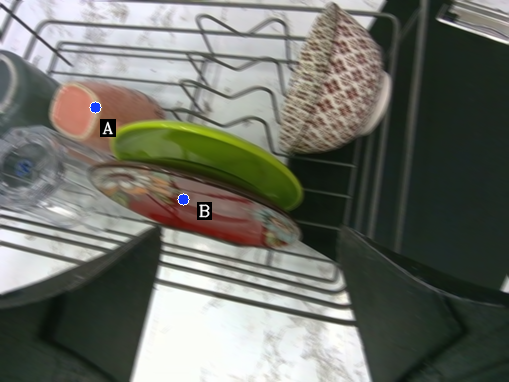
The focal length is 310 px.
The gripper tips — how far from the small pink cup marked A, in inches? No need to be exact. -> 7
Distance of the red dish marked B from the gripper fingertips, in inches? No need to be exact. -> 4
